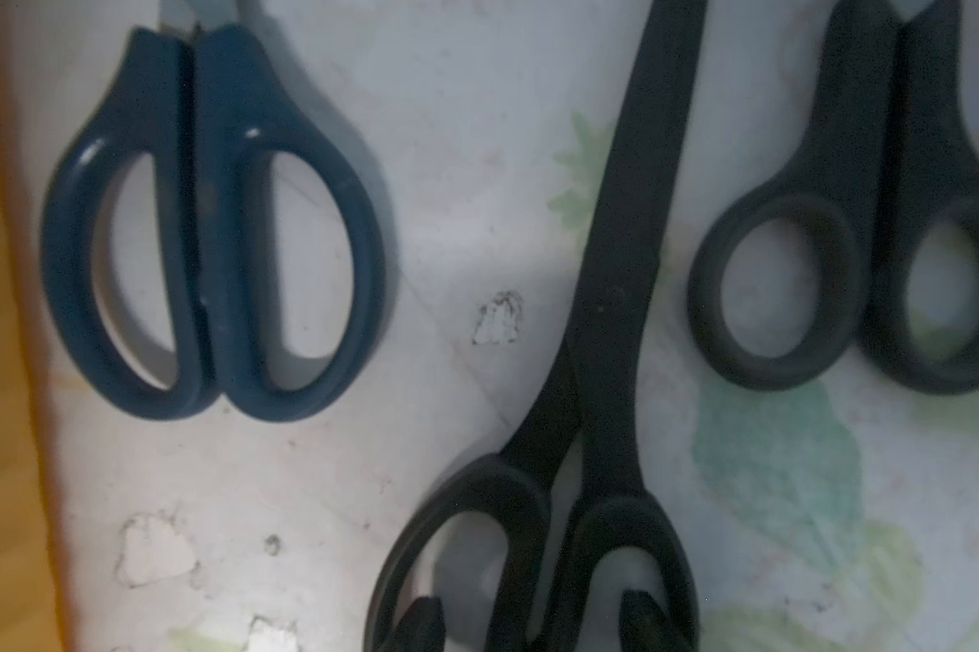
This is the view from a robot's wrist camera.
TCP advance needed to reach the blue-handled scissors at (214, 226):
2.0 centimeters
gripper approach offset of the short black scissors at (872, 246):
1.9 centimeters
the long black scissors at (615, 374) side relative to gripper (left/right):
right
the long black scissors at (615, 374) forward offset from fingertips along the gripper's axis:
1.4 centimeters
claw alignment to the short black scissors at (872, 246):
right 6.7 centimeters / up 7.2 centimeters
gripper line-up move for the blue-handled scissors at (214, 226):
left 5.9 centimeters / up 7.5 centimeters
